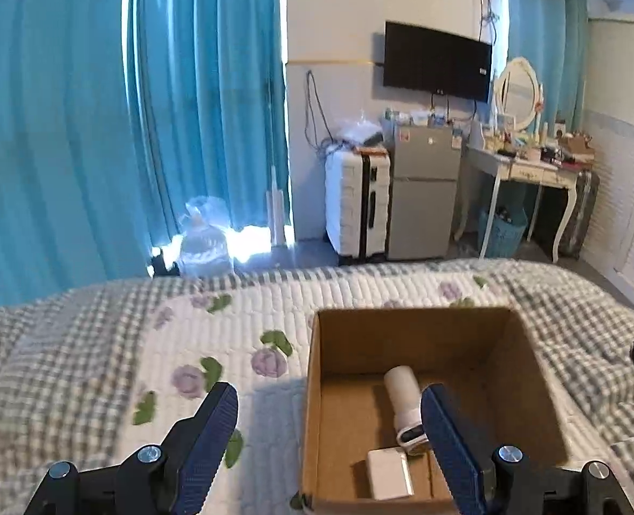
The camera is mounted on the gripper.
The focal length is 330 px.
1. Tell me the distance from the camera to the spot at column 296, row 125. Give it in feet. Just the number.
6.3
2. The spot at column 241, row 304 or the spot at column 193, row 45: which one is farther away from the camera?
spot at column 193, row 45
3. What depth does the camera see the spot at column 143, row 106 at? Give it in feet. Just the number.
5.6
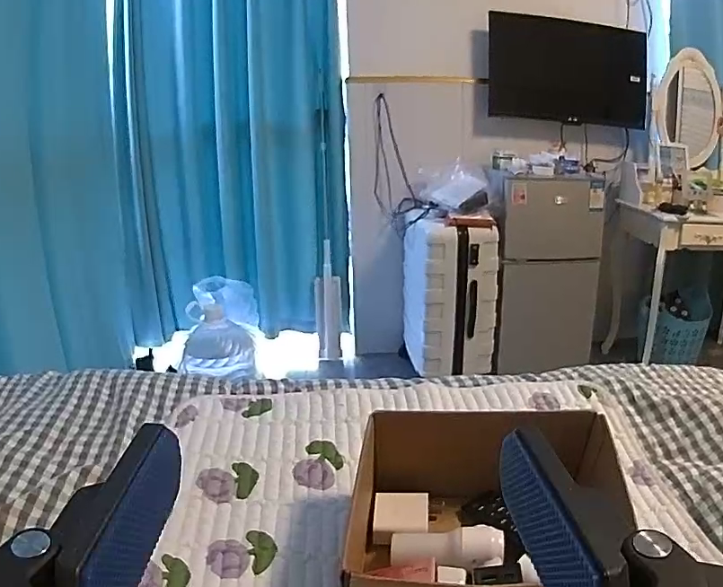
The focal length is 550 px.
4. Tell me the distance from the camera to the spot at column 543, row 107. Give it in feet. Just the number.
6.8
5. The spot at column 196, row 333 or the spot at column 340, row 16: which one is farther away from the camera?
spot at column 340, row 16
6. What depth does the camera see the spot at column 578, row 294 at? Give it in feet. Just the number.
6.6
